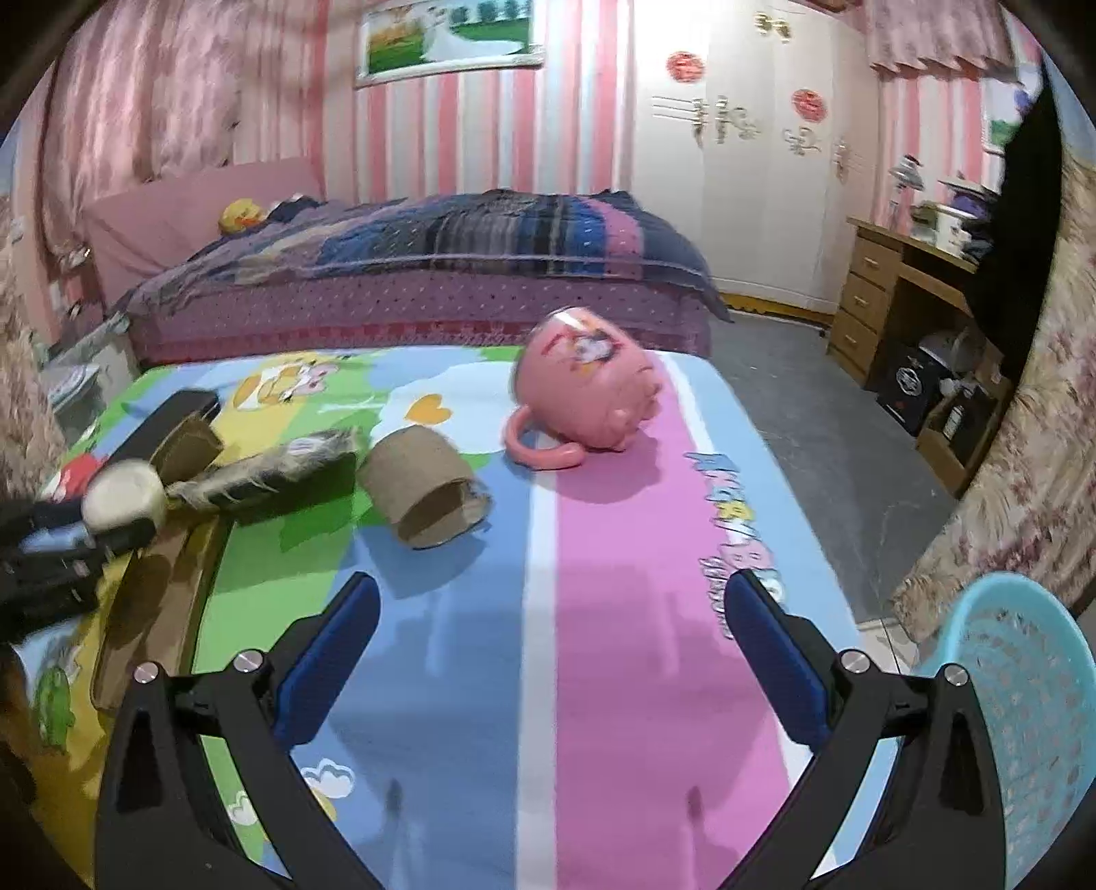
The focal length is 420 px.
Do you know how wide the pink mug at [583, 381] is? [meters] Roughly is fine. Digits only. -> 0.09
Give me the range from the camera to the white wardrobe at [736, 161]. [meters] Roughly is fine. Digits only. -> 1.73
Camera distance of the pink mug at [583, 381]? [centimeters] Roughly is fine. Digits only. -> 23
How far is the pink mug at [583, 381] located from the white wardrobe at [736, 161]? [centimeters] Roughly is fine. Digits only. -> 236
